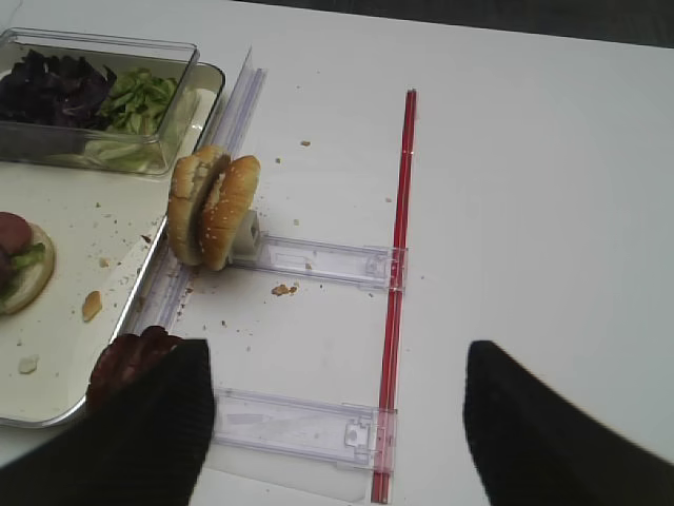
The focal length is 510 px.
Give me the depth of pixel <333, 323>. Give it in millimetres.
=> It's about 375 millimetres away.
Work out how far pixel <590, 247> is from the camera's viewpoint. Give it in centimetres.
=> It's roughly 42.6 centimetres from the lens.
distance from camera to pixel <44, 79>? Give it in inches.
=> Roughly 19.0 inches.
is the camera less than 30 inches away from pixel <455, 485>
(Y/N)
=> Y
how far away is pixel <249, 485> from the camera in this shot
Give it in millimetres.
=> Depth: 308 millimetres.
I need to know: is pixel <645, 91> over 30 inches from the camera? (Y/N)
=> N
